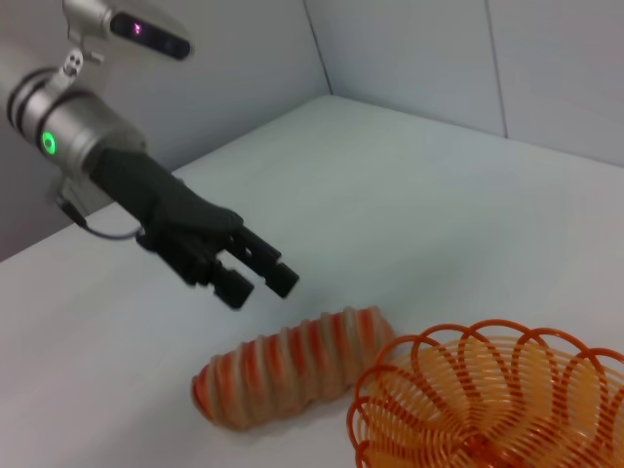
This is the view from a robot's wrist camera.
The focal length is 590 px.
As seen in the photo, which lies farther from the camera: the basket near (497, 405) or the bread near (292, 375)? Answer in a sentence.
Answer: That would be the bread.
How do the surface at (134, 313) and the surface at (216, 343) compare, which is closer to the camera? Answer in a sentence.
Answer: The surface at (216, 343) is closer to the camera.
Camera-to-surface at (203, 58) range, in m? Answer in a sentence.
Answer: The depth is 0.882 meters.
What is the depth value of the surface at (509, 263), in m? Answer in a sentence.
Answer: The depth is 0.455 meters.
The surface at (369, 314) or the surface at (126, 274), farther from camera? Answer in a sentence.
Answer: The surface at (126, 274) is the farther one.
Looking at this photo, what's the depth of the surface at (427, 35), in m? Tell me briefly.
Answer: Roughly 0.663 meters from the viewpoint.
